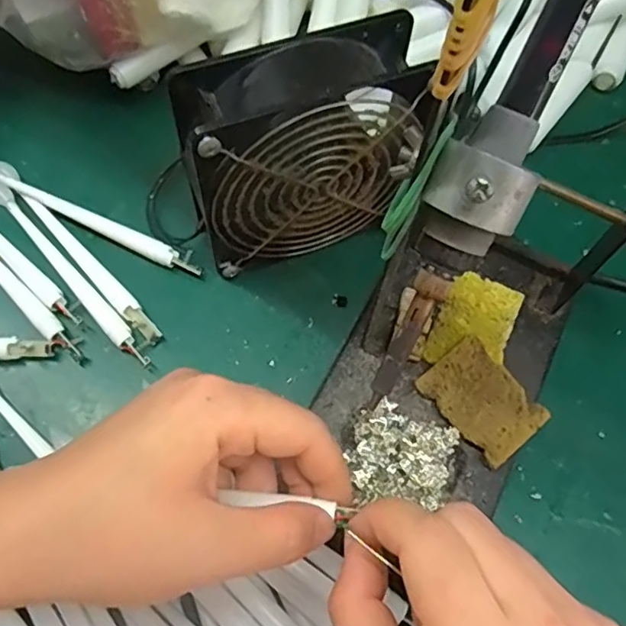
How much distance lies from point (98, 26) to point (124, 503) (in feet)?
0.862

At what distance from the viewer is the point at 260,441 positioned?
200mm

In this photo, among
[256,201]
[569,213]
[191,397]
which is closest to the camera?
[191,397]

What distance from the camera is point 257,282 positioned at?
0.336 m

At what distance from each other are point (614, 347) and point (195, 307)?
23.4cm

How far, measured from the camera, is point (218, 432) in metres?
0.189

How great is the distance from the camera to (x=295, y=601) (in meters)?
0.259

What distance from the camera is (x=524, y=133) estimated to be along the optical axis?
0.175m

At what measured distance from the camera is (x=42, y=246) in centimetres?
35.2

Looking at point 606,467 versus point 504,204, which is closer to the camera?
point 504,204

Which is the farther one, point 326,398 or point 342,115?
point 326,398

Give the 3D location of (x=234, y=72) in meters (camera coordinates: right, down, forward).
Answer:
(-0.034, -0.104, 0.247)

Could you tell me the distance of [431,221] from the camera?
0.191 metres

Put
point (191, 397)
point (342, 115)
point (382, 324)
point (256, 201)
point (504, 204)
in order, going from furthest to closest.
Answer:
point (382, 324) → point (256, 201) → point (342, 115) → point (191, 397) → point (504, 204)

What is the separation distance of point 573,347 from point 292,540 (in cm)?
20.6

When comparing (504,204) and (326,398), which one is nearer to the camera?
(504,204)

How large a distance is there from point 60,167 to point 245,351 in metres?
0.177

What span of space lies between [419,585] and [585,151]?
0.310 metres

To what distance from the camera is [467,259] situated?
19.0 centimetres

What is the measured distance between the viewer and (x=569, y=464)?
0.297 metres

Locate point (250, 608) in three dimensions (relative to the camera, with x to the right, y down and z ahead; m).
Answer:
(-0.027, 0.126, 0.247)

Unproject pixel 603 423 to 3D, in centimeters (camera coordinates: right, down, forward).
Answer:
(15.2, 5.8, 30.5)

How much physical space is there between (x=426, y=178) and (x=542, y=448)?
0.608 feet
